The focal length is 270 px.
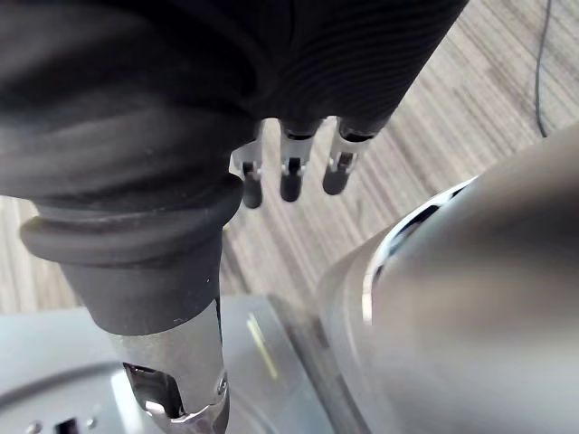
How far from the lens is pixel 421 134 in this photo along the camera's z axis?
55.4 cm

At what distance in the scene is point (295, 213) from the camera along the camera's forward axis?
2.068 ft

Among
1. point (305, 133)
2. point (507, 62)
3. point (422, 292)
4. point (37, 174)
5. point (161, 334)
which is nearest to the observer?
point (37, 174)

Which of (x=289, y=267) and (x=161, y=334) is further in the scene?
(x=289, y=267)

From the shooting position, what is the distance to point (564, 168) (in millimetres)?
131

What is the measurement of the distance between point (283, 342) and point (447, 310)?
13.78 inches

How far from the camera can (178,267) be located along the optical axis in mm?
61

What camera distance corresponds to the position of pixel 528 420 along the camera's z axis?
11.1cm

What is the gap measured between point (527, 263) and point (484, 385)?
5.8cm

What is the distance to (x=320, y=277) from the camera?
0.59m

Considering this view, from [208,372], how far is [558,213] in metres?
0.16

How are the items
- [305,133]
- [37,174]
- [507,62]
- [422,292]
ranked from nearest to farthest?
1. [37,174]
2. [305,133]
3. [422,292]
4. [507,62]

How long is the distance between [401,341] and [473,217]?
8.7 centimetres

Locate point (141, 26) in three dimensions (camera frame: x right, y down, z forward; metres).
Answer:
(-0.019, -0.027, 0.037)

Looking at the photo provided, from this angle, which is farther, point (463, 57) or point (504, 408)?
point (463, 57)

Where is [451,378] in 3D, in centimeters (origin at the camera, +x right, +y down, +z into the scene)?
(8.4, 7.4, 13.4)

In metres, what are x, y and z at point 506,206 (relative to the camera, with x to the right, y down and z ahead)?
(0.081, -0.008, 0.099)

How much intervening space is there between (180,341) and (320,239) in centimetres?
54.0

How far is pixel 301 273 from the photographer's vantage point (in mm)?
606

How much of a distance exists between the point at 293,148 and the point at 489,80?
1.941ft

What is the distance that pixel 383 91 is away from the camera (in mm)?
79

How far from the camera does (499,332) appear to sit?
0.12m

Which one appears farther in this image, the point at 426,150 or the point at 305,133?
the point at 426,150
